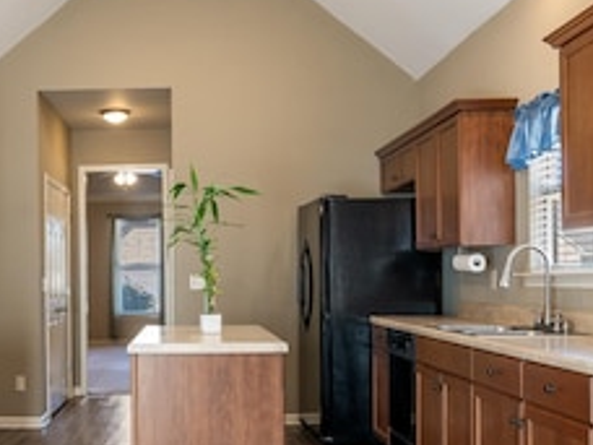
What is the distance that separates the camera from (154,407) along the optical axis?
3031mm

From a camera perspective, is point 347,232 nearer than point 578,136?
No

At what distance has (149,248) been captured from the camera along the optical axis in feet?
47.1

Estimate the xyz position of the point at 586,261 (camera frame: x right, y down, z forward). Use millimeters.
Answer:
(1299, 199, 3800)

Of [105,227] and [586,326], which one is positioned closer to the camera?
[586,326]

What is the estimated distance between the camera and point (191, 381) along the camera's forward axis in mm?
3077

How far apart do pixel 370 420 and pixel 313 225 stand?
1.38m

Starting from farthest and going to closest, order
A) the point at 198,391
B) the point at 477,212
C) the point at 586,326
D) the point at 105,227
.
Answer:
the point at 105,227
the point at 477,212
the point at 586,326
the point at 198,391

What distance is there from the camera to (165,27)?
6.22 metres

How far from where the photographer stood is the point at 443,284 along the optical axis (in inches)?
218

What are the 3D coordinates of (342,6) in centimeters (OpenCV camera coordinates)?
(29, -158, 614)

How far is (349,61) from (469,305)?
231 cm

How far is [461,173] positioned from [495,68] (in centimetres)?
74

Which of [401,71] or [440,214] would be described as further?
[401,71]

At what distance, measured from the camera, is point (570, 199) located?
322cm

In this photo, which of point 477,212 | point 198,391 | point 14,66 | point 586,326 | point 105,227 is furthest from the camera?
point 105,227

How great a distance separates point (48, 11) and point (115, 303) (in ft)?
28.9

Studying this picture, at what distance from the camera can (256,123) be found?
20.6ft

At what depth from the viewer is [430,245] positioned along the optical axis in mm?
5083

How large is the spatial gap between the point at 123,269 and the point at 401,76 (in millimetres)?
8953

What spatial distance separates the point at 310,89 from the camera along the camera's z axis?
20.8 ft

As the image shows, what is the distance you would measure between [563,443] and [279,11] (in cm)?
452

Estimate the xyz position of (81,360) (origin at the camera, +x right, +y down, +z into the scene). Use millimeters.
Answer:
(-2142, 1370, 7430)
